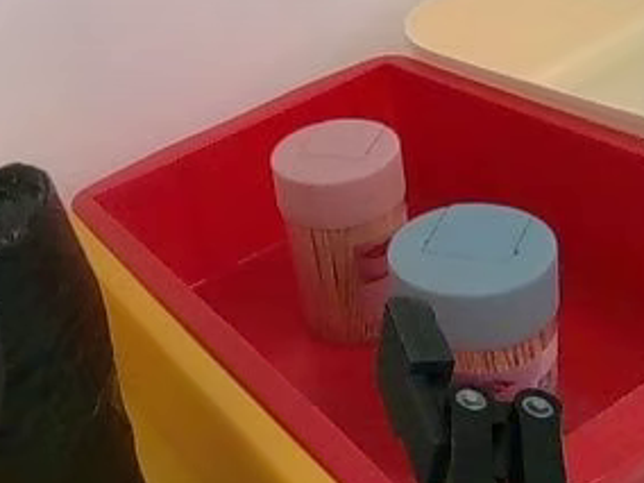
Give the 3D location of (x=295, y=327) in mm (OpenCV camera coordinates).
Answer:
(-12, 38, 398)

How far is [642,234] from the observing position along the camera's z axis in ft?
1.196

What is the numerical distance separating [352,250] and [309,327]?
59 millimetres

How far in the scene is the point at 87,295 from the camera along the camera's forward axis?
19.9cm

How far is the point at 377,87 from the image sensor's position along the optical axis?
0.469 meters

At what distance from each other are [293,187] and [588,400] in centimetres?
13.2

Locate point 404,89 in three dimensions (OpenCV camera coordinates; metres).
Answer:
(0.041, -0.077, 0.463)

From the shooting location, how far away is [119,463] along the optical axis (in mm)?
222

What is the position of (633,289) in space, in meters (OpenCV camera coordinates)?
(0.122, 0.019, 0.377)

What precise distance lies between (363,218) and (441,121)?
128 millimetres

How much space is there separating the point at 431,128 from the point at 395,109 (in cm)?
2.9

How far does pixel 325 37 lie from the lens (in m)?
0.521

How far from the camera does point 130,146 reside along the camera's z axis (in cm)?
46.9

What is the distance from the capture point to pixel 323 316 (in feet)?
1.226

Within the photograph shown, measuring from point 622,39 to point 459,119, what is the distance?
214 mm

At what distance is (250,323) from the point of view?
1.331 ft

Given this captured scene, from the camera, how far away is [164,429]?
0.331 m

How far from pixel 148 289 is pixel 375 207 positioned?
9.0 cm
